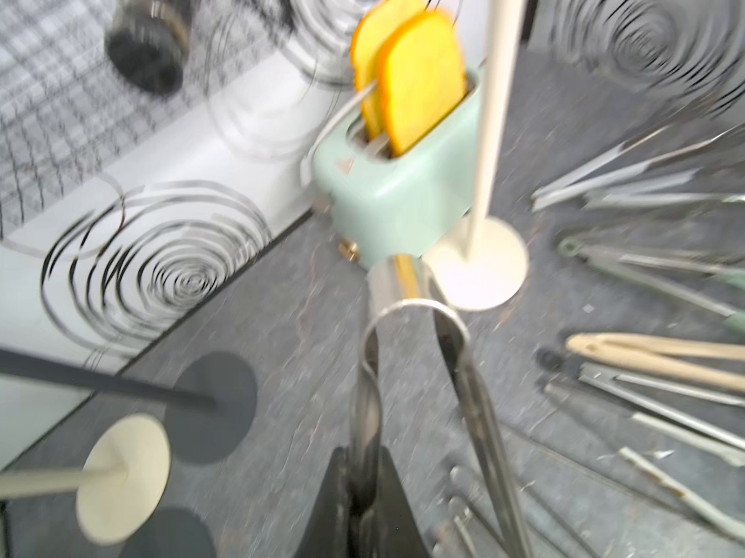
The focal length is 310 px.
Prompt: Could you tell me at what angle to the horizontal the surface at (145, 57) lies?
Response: approx. 89 degrees

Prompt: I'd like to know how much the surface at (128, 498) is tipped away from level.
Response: approx. 1 degree

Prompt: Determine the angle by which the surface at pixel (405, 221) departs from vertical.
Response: approx. 2 degrees

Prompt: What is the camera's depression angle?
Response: approx. 62 degrees

